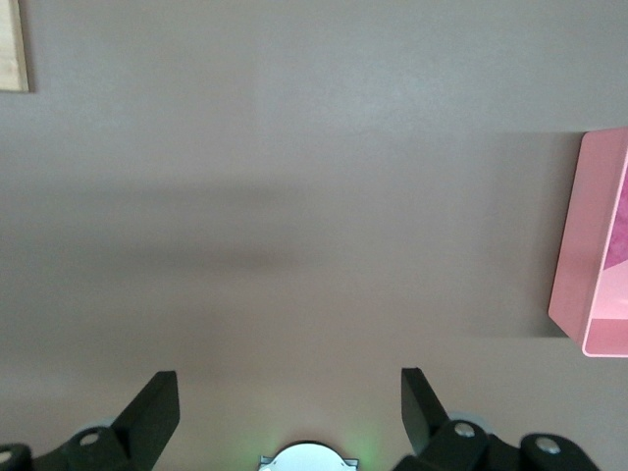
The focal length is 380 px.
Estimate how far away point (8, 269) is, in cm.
61.3
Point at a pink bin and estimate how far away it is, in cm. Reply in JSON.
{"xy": [590, 293], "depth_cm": 52.8}
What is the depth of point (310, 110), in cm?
54.8
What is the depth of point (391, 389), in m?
0.666
